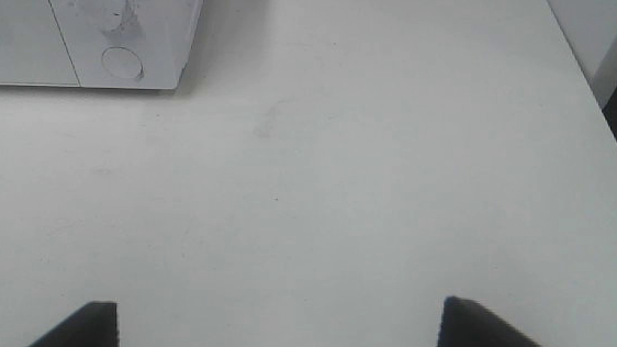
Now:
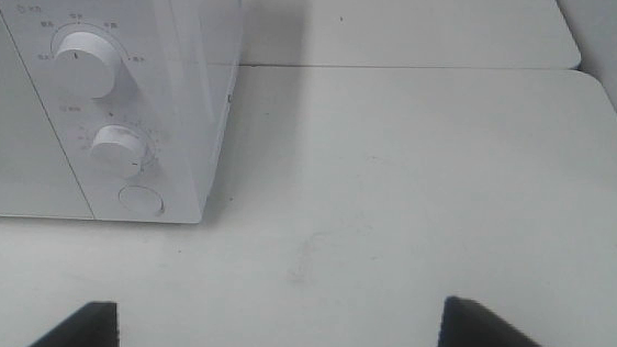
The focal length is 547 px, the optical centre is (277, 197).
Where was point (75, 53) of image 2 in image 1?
out of view
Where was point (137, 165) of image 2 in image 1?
[119, 16]
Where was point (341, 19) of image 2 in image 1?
out of view
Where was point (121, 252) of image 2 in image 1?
[104, 116]
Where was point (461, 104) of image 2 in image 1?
[414, 3]
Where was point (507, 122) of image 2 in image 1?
[455, 17]
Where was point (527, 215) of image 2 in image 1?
[467, 87]
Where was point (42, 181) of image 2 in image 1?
[32, 43]
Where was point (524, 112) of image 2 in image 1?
[470, 9]
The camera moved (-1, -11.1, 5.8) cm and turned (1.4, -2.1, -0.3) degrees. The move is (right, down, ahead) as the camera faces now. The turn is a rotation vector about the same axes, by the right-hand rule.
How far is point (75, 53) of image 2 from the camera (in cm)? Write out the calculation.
In image 1: out of view, so can't triangulate
Depth ≈ 31.9 cm
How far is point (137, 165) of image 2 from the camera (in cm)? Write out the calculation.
In image 1: (119, 16)
Lens distortion: small
With the camera's turn undone = (119, 16) rotated by (-1.4, 2.1, 0.3) degrees = (143, 32)
Disparity in y = 32 − 165 = -133 px
Pixels from centre = 32 − 197 = -165 px
Depth = (focal length × move down − pixels from centre × move ahead) ÷ disparity = (547 × (-11.1) − (-165) × 5.8) ÷ (-133) = (-6071.7 − (-957)) ÷ (-133) = -5114.7 ÷ (-133) = 38.5 cm
